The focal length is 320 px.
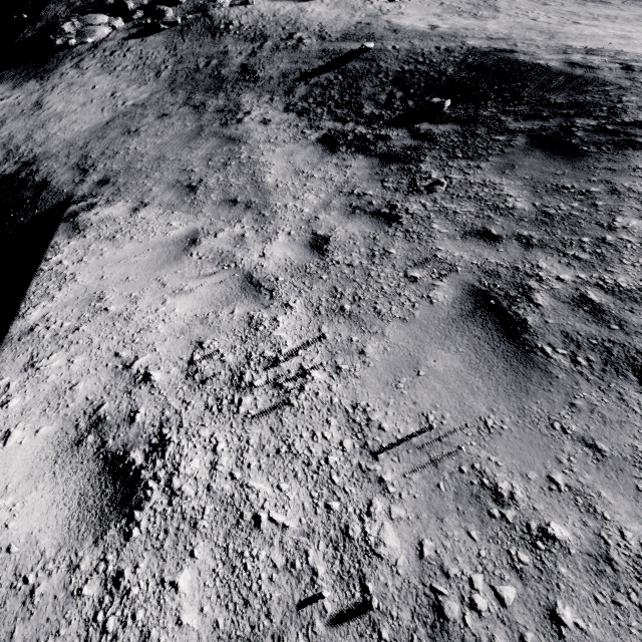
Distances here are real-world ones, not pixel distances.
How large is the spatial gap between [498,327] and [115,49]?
67.0 ft

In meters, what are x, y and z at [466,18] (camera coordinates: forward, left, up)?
(13.51, -6.14, 12.73)

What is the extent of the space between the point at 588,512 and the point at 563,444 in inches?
14.7

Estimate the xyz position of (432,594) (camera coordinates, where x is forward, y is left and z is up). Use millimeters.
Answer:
(1578, -550, -1344)

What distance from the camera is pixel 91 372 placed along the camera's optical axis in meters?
2.73

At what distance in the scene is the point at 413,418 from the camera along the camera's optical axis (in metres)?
2.26

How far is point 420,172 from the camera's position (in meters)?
5.34

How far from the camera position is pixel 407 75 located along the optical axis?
9.26 metres

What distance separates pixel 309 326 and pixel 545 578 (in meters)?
2.30

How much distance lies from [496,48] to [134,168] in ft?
33.9

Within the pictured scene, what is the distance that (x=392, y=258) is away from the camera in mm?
3752

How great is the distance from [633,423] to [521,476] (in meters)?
0.82

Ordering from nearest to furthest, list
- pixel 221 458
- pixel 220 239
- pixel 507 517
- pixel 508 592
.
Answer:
pixel 508 592 → pixel 507 517 → pixel 221 458 → pixel 220 239

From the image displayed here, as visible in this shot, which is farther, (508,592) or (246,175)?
(246,175)

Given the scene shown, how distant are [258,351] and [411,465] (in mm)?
1556

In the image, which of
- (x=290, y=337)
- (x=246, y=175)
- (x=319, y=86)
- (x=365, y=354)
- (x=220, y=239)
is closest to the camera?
(x=365, y=354)

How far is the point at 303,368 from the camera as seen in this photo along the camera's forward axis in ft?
8.91

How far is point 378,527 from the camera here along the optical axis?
1.81 meters

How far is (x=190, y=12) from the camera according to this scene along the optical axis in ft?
52.5

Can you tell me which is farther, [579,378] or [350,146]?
[350,146]

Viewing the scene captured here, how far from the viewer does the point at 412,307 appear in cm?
309

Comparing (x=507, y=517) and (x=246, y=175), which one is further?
(x=246, y=175)

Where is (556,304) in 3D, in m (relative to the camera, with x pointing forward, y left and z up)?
(2.80, -2.06, 0.14)
